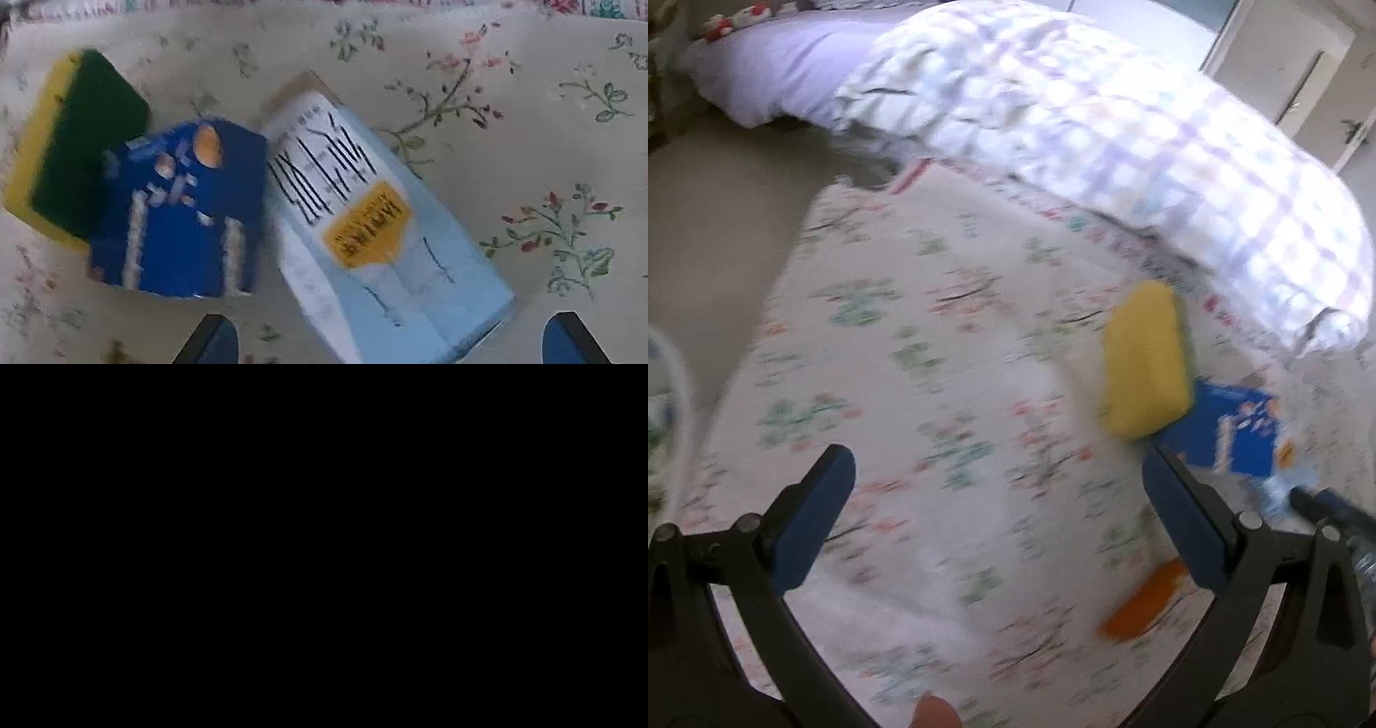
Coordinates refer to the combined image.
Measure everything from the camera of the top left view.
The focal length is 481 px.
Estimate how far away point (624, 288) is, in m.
0.161
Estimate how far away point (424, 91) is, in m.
0.216
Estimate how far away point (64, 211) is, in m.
0.171
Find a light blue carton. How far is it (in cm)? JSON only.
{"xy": [388, 238], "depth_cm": 14.5}
